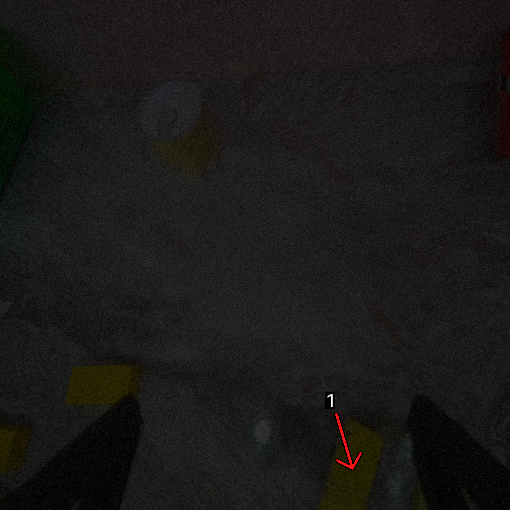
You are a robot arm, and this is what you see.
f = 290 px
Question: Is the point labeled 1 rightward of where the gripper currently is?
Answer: yes

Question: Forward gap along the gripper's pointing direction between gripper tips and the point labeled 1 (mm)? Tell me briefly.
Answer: The point labeled 1: 58mm.

